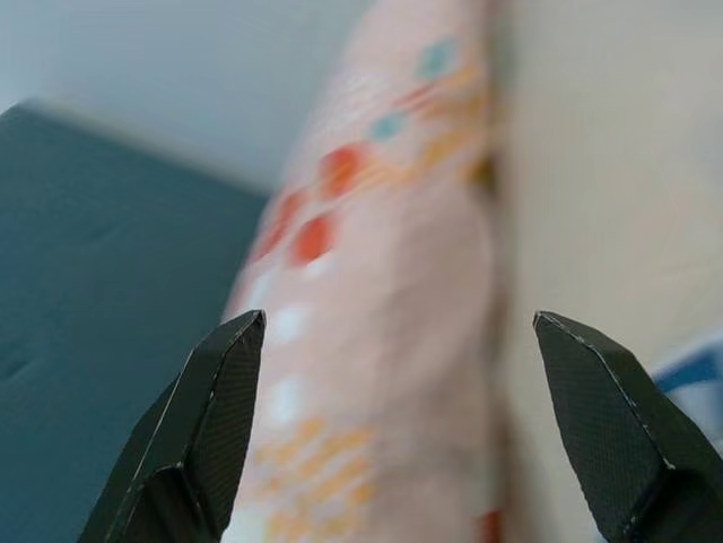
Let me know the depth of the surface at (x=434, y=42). 331 millimetres.
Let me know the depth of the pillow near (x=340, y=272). 222 millimetres.
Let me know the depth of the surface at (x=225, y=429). 82 millimetres.
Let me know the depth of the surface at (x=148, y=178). 870 millimetres.
